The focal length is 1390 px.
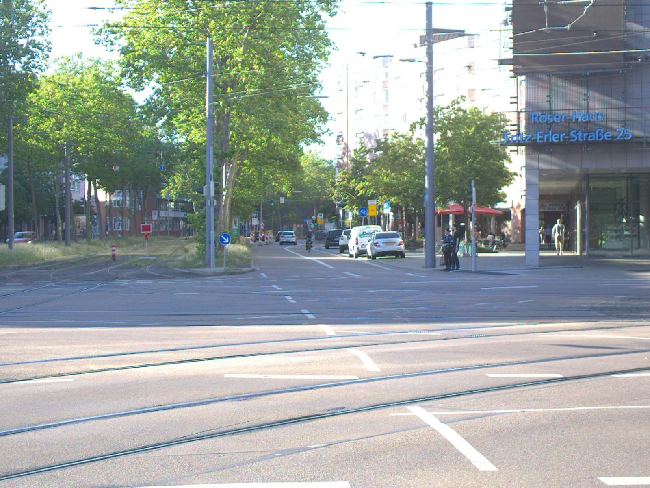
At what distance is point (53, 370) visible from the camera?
51.6ft

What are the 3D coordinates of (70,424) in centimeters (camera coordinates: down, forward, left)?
(147, 1143, 208)

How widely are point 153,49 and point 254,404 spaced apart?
47.0 m

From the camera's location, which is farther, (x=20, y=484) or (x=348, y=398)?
(x=348, y=398)

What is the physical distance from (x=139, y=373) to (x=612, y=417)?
235 inches

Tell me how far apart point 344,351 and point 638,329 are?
6.08 m

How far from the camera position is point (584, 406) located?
12325 mm

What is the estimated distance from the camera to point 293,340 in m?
20.2

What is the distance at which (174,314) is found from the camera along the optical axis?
2646 centimetres

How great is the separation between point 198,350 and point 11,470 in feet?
30.4

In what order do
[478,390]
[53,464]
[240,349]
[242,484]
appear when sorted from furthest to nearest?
[240,349], [478,390], [53,464], [242,484]

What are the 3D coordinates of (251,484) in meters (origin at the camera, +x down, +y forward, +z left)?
(1.49, 8.68, 0.46)

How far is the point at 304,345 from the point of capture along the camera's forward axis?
1936 centimetres

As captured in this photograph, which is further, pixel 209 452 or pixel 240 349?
pixel 240 349

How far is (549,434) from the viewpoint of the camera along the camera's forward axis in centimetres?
1051

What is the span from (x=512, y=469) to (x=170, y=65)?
50.7m

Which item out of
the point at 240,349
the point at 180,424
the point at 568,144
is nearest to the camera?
the point at 180,424

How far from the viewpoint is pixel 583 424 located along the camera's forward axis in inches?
433

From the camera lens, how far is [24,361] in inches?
666

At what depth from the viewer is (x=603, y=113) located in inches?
2163

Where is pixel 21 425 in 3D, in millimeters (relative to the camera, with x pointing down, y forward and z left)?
(1460, 11319, 2463)

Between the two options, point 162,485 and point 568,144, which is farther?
point 568,144

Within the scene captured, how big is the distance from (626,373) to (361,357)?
10.8 feet
